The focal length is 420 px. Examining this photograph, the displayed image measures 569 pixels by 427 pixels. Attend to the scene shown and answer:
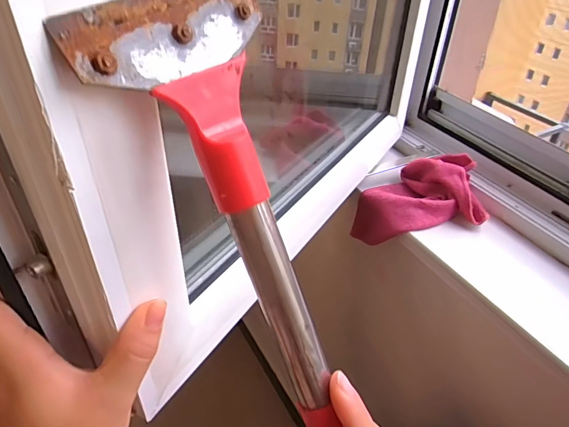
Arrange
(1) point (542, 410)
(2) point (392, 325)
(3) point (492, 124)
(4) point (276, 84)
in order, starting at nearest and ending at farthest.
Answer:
(1) point (542, 410) < (3) point (492, 124) < (2) point (392, 325) < (4) point (276, 84)

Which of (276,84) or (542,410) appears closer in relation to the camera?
(542,410)

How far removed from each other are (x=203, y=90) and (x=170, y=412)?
1.270 meters

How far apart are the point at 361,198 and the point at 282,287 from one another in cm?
37.6

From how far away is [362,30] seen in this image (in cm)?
54.8

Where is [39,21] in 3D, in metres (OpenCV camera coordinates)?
(-0.079, -0.062, 0.141)

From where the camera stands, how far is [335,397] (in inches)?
8.52

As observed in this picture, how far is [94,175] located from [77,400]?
0.392 feet

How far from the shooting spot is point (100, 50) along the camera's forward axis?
153 millimetres

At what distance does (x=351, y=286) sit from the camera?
0.719 m

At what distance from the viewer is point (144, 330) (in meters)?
0.230

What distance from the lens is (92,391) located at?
22.4 cm

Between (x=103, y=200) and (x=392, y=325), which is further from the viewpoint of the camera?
(x=392, y=325)

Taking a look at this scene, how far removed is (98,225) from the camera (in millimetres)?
192

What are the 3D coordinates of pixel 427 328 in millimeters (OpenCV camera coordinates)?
(210, 167, 591)

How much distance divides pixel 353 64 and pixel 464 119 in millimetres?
197

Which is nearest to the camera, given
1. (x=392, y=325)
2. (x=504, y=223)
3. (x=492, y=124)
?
(x=504, y=223)

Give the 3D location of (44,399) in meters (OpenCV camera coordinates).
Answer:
(-0.117, 0.092, 0.217)

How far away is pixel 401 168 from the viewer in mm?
576

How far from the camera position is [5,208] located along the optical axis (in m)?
0.211

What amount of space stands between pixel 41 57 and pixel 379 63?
471mm

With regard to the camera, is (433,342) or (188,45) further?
(433,342)

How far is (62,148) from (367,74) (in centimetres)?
48.0
